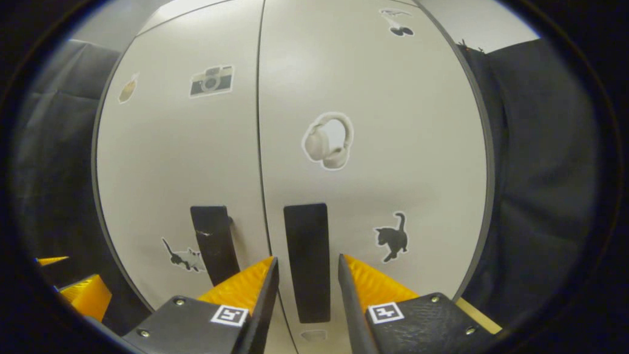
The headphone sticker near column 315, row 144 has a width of 4.0 centimeters.
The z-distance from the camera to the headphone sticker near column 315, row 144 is 16.1 centimeters.
